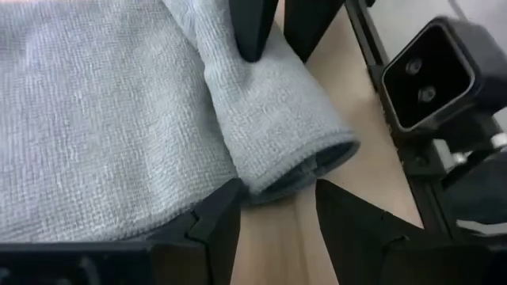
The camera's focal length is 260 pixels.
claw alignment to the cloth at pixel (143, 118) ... 6 centimetres to the left; 3 centimetres up.
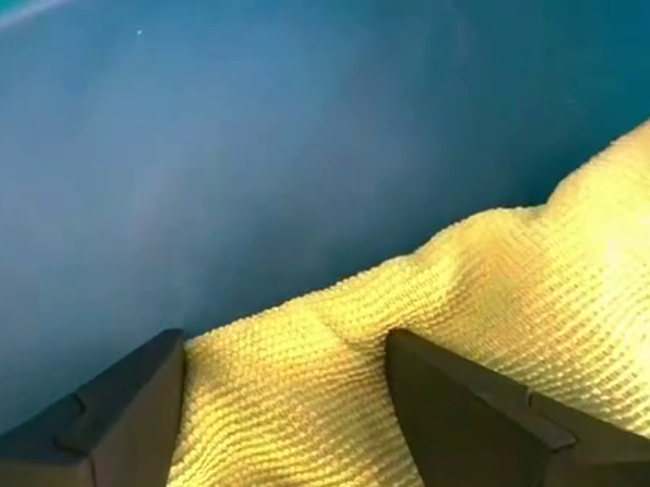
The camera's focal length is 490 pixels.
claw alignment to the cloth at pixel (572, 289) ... 5 centimetres to the right; 2 centimetres up.
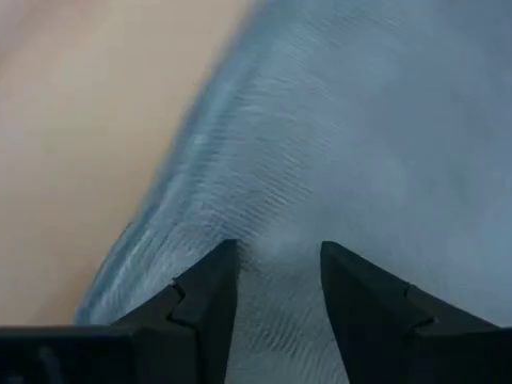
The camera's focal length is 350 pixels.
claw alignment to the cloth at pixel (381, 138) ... 4 centimetres to the right; 3 centimetres up.
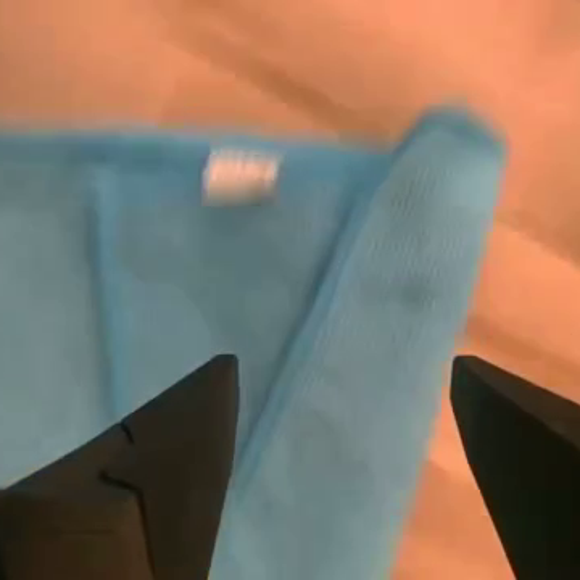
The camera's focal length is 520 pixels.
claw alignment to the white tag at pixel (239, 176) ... 4 centimetres to the left; 3 centimetres up.
